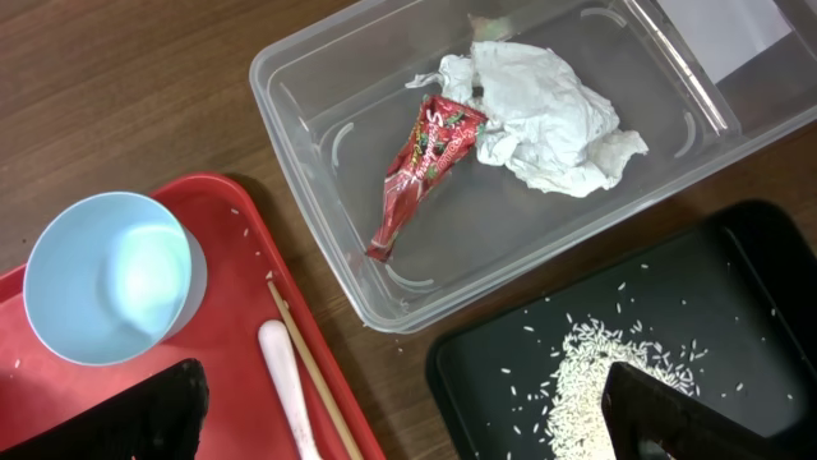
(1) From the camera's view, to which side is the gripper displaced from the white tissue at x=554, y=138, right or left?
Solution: left
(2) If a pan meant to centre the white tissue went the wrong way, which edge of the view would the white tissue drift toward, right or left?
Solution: right
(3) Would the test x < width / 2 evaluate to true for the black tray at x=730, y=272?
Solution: no
